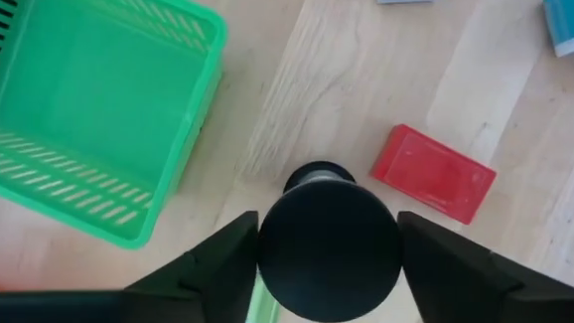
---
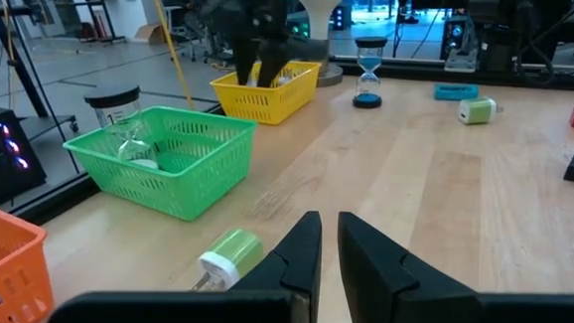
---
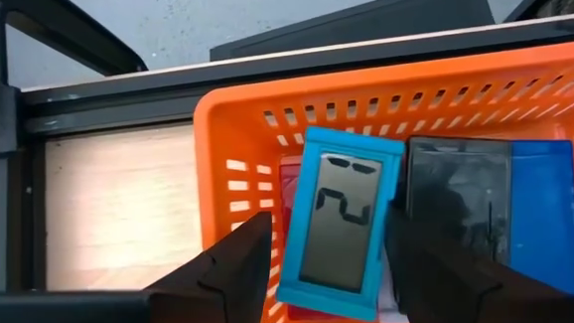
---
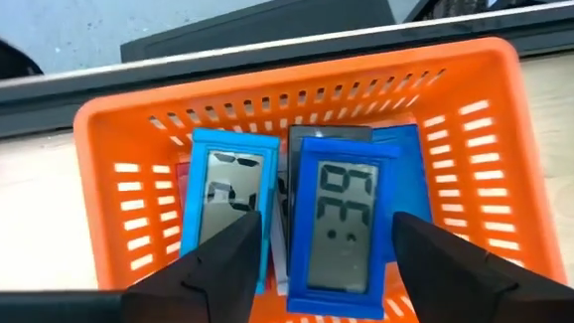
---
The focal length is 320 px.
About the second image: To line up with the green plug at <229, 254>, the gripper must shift left.
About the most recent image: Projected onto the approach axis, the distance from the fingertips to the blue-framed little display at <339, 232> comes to 0.3 in.
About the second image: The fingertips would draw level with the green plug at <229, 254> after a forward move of 2.9 in.
